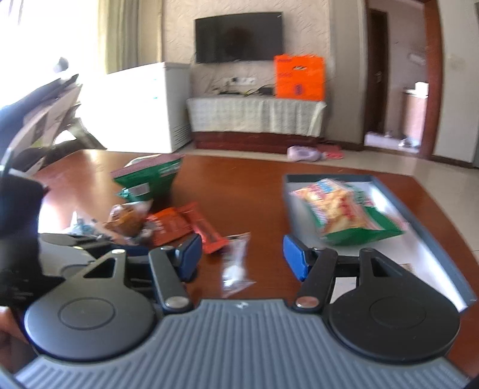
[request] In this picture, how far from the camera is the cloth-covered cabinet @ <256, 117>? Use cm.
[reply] 189.4cm.
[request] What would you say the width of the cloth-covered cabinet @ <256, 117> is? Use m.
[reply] I'd estimate 0.506m.
